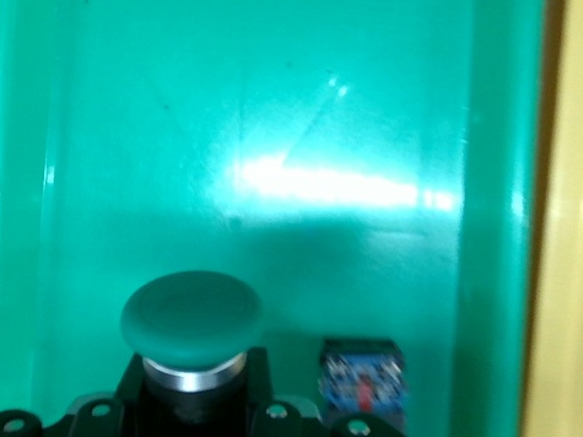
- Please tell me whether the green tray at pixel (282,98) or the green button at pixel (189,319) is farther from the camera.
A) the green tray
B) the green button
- A
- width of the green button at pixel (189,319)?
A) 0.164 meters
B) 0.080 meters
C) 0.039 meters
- C
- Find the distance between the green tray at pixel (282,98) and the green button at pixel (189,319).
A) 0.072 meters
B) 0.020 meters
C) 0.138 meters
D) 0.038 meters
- C
